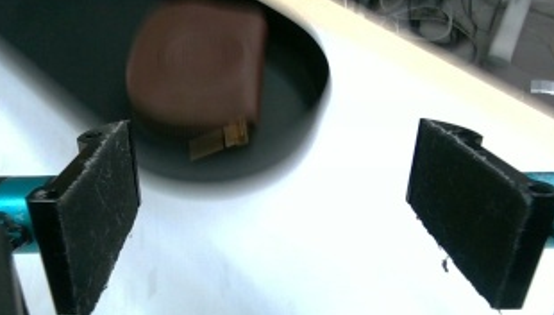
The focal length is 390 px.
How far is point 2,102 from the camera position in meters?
0.237

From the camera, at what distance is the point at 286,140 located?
0.731 ft

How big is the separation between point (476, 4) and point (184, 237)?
165.3cm

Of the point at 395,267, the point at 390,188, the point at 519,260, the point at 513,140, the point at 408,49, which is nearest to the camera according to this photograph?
the point at 519,260

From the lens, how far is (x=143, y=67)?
0.219 metres

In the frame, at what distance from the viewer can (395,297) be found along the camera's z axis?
0.653 ft

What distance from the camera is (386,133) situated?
265mm

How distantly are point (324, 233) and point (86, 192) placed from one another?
155 mm

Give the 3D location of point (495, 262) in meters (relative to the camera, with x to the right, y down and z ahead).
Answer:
(0.046, 0.022, 0.086)

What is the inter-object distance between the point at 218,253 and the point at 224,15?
0.148 m

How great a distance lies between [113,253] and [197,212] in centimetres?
12.1

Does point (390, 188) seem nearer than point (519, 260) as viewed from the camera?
No

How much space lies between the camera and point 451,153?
99 mm

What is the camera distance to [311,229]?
0.215 meters

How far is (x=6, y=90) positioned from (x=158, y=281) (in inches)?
6.76

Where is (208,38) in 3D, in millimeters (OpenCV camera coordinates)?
(-42, -72, 233)

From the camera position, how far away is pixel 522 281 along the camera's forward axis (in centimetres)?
8.5

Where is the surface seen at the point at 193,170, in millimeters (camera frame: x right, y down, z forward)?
(-43, 7, 199)

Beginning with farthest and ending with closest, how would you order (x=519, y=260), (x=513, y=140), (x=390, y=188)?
1. (x=513, y=140)
2. (x=390, y=188)
3. (x=519, y=260)

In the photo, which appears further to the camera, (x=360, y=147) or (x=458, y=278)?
(x=360, y=147)

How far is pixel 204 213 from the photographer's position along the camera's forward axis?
0.693ft

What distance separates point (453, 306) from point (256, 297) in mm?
99

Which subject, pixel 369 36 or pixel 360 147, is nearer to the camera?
pixel 360 147
